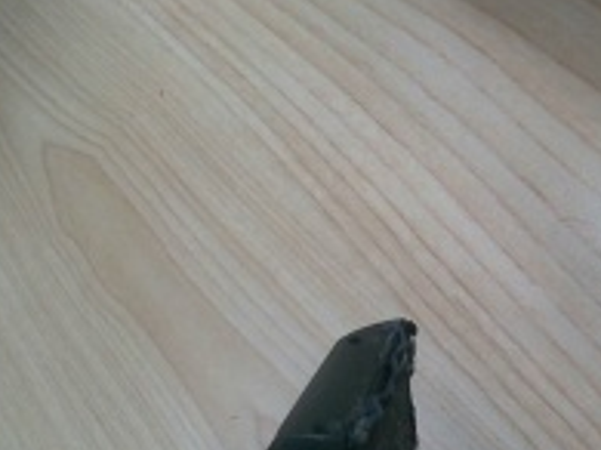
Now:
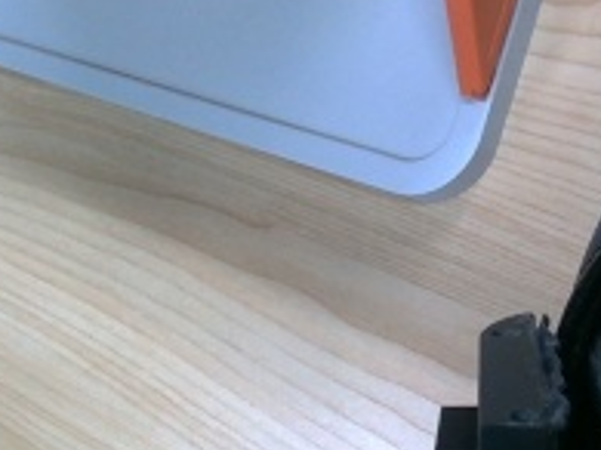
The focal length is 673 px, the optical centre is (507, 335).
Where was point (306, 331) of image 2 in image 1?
out of view
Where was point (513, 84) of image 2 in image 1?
out of view
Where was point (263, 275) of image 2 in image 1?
out of view
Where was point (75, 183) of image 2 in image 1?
out of view
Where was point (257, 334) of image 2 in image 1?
[584, 183]
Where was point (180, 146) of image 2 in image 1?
out of view
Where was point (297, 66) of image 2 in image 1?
out of view
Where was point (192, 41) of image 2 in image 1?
out of view
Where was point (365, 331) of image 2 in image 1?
out of view
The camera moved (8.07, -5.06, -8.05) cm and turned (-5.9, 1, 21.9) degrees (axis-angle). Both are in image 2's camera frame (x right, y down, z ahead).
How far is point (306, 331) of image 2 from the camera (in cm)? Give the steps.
Match in image 1: out of view, so can't triangulate
Depth by eye ≈ 21.5 cm
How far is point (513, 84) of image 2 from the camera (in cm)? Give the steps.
Match in image 1: out of view, so can't triangulate
Depth by eye ≈ 18.3 cm
